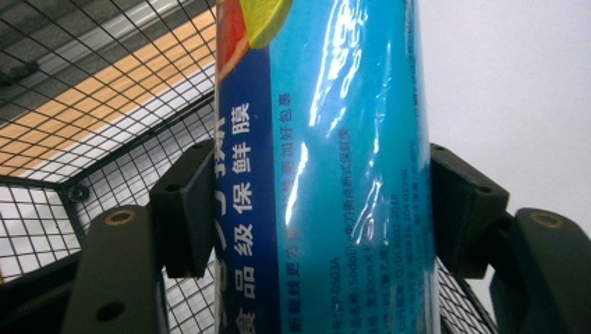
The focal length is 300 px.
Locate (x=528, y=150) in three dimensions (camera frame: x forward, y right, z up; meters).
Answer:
(0.232, 0.180, 0.013)

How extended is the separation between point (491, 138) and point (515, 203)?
52mm

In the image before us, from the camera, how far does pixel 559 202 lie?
22.5 cm

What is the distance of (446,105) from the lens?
239mm

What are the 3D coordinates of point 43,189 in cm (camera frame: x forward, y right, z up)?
(23.4, -19.6, -1.8)

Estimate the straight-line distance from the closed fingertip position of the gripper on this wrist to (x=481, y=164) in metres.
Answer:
0.179

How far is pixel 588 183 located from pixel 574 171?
1.2cm

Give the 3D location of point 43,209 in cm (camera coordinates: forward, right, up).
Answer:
(23.3, -19.6, -3.3)

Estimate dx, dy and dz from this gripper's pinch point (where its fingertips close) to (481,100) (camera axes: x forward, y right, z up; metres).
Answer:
(0.128, 0.138, 0.055)

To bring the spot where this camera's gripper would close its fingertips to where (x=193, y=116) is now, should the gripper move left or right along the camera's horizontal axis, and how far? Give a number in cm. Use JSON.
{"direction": "left", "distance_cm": 9.3}

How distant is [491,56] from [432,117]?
0.073m

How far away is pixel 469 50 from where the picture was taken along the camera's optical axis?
0.808ft

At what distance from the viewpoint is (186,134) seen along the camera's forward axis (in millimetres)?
243

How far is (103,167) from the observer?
0.242 metres

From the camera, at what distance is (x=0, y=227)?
0.738ft

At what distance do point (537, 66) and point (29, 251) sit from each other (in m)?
0.423

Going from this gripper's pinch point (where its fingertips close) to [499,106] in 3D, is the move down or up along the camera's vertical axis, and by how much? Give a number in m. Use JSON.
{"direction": "up", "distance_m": 0.050}

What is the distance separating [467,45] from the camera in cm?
24.7

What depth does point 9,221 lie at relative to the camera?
8.96 inches

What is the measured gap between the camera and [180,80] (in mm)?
243

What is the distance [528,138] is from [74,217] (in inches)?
14.20
